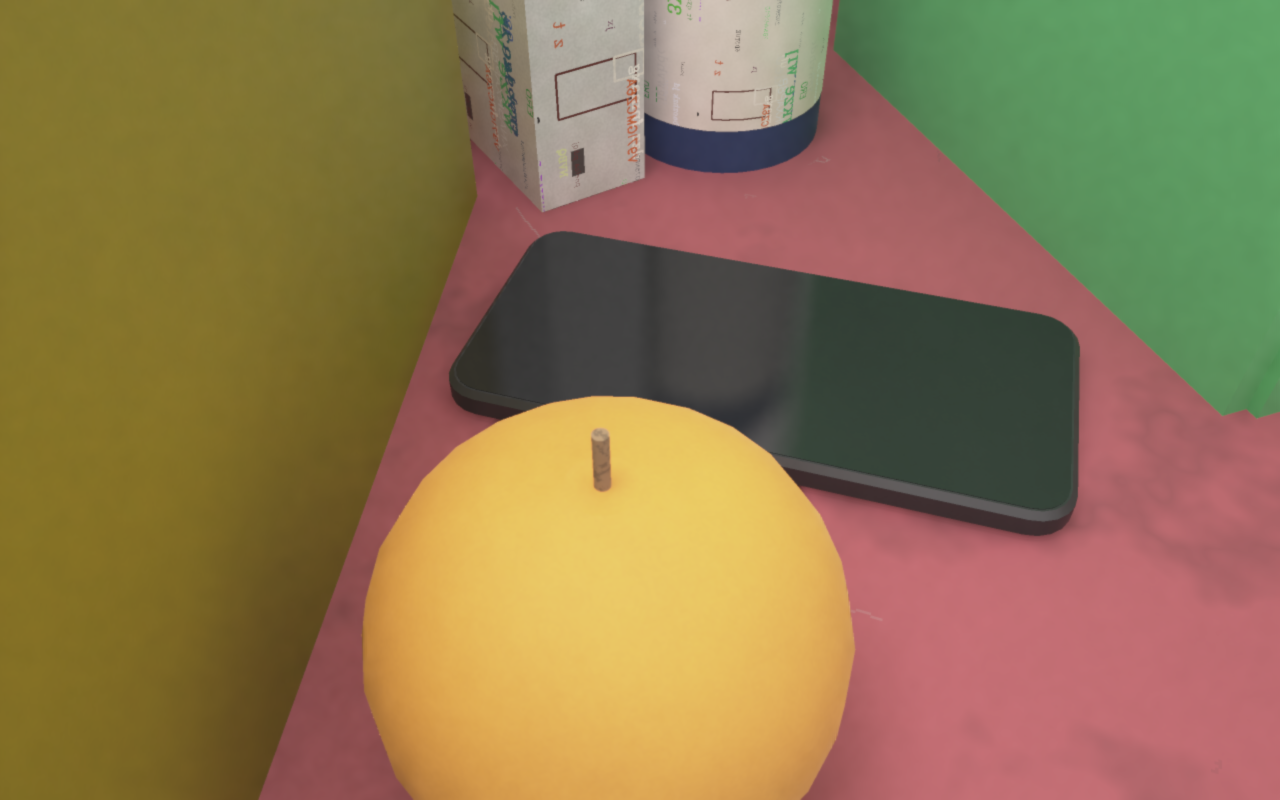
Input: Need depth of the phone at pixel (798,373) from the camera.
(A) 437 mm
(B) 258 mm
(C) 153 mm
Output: B
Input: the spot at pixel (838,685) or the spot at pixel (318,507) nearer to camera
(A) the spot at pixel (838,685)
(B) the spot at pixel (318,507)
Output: A
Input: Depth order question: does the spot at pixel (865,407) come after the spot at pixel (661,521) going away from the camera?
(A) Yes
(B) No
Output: A
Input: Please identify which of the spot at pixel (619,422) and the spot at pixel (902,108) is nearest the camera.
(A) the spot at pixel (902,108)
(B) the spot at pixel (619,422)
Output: B
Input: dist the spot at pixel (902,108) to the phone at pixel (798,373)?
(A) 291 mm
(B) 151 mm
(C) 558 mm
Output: B
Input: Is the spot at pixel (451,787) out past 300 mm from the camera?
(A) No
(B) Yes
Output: A
